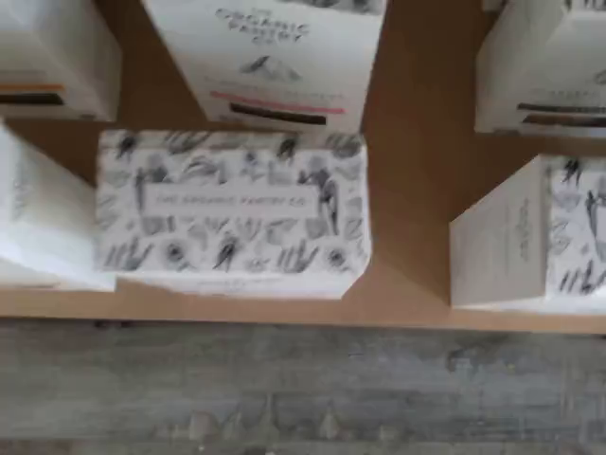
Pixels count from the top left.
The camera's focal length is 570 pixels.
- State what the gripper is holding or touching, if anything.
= nothing visible
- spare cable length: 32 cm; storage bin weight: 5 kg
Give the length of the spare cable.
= 32 cm
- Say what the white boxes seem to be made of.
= cardboard or paperboard
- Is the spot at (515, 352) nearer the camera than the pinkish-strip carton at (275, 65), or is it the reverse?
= pinkish-strip carton at (275, 65)
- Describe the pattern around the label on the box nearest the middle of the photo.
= black and grey plant-like drawings
